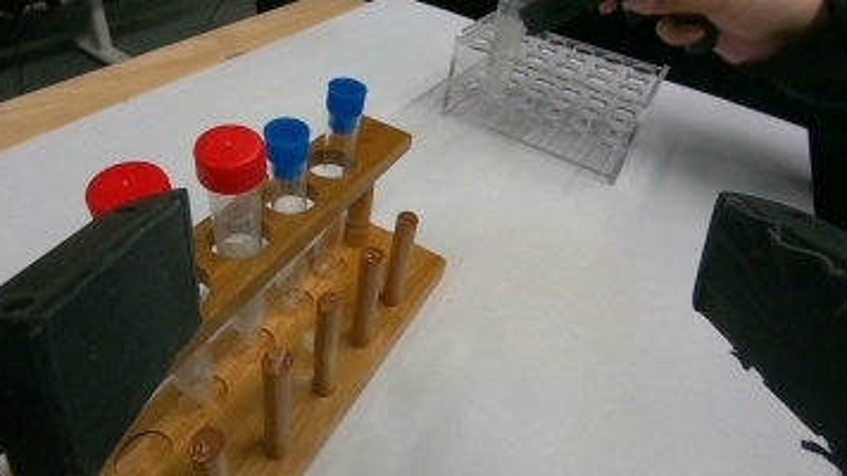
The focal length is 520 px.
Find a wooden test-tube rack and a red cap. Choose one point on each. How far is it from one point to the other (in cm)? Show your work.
Wooden test-tube rack: at (153, 446), depth ≈ 19.4 cm
Red cap: at (231, 158), depth ≈ 15.0 cm
Difference in the image plane ≈ 11.5 cm
Depth difference = 19.4 − 15.0 = 4.4 cm
Distance = √(difference in the image plane² + depth difference²) = √(11.5² + 4.4²) = 12.3 cm
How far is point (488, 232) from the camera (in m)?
0.338
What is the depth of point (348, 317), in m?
0.254
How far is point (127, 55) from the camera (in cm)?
177.8
